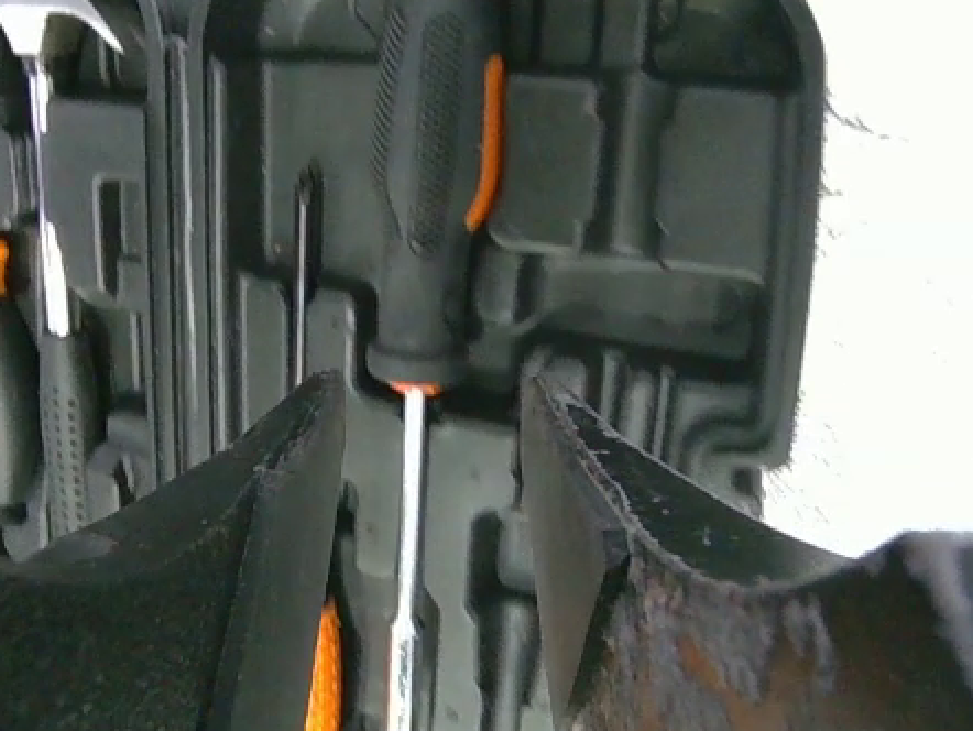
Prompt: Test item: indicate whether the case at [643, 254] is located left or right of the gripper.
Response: right

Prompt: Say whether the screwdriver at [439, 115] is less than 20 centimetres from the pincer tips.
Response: yes

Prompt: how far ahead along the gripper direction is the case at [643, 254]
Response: Approx. 4 centimetres.

